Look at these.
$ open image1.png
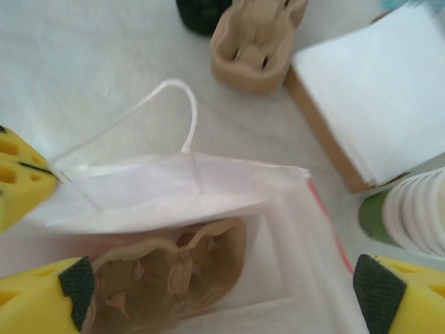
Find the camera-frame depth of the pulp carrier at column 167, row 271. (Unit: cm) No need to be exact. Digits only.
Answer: 28
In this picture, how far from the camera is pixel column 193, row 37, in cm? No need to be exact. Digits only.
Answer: 46
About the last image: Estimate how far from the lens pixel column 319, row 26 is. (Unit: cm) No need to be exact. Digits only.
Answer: 47
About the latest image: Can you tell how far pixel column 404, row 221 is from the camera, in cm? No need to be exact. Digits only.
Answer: 27
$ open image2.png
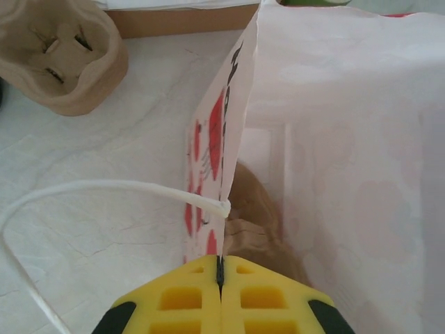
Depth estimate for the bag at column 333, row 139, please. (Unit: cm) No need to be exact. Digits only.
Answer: 22
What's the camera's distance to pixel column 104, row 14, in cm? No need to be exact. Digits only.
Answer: 25
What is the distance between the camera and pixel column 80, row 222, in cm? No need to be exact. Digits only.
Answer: 32
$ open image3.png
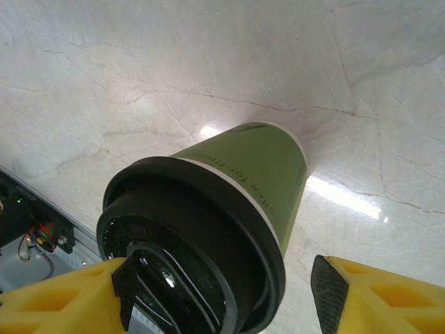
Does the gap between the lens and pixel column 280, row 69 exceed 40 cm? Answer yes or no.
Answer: no
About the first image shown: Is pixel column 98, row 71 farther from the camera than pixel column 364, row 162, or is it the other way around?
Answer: pixel column 98, row 71
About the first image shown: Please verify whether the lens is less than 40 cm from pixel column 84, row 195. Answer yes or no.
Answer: yes
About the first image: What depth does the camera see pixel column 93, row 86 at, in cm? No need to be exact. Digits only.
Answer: 45
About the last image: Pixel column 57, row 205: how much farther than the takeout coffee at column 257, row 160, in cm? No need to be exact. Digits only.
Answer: 28
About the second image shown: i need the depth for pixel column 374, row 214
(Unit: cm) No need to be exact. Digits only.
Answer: 19
